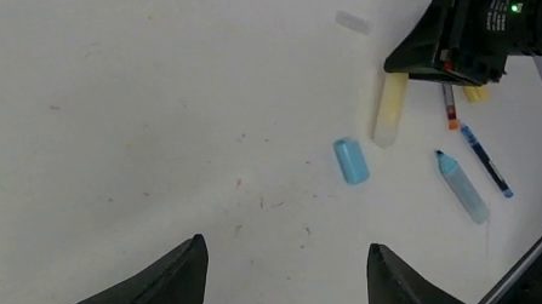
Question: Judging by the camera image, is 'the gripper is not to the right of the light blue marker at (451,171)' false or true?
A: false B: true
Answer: B

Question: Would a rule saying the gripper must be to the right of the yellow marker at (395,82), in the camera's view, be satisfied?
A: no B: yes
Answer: A

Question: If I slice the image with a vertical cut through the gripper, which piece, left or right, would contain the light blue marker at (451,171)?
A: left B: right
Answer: B

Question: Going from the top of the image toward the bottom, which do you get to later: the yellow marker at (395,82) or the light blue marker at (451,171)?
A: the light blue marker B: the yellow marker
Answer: A

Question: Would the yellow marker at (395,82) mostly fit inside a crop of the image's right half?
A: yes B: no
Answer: A

